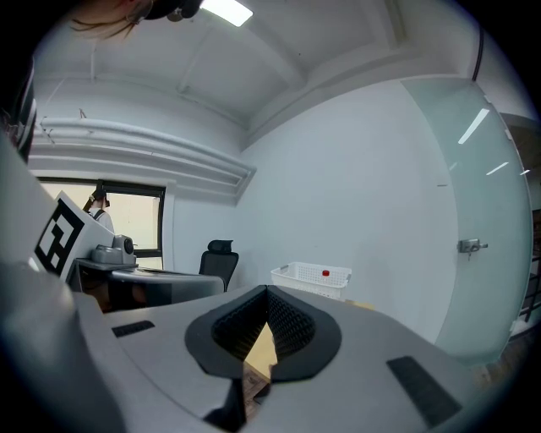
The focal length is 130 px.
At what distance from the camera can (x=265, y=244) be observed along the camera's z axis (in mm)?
1519

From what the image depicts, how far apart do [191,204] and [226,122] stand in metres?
1.539

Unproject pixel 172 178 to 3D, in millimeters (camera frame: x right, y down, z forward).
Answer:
(-1240, -505, 1359)

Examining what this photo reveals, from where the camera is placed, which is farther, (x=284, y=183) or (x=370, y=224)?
(x=284, y=183)

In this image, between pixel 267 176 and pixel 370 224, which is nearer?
pixel 370 224

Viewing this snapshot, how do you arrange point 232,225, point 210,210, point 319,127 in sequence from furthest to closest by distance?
point 232,225 → point 210,210 → point 319,127

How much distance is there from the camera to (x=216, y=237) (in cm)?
175.4

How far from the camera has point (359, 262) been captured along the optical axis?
849 millimetres

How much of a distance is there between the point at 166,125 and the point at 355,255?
257.0 centimetres

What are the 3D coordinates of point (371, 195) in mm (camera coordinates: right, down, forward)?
(773, -174, 824)

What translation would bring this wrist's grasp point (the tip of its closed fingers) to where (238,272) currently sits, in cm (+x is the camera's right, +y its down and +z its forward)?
(-48.2, 78.5, 175.4)

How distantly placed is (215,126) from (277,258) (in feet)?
7.123

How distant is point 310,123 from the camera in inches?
46.80

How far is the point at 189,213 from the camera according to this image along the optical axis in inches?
59.34

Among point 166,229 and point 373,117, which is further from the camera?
point 166,229

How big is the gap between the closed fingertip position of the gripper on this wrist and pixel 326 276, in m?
0.549

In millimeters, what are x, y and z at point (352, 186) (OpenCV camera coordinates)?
(667, -262, 927)

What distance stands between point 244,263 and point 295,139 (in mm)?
1755

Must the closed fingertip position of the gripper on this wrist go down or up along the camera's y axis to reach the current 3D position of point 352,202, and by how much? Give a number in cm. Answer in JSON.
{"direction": "up", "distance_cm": 18.2}

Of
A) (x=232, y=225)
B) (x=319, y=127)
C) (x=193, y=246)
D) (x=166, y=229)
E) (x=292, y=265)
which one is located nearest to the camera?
(x=292, y=265)

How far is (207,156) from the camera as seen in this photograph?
131.4 centimetres

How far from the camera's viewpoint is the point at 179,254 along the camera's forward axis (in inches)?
53.99

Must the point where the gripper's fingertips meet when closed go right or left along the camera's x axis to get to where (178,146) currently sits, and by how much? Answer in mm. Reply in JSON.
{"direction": "left", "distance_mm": 911}

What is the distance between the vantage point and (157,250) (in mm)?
1328

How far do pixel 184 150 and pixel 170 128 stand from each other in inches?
25.42

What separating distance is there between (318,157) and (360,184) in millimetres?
480

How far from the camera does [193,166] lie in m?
1.430
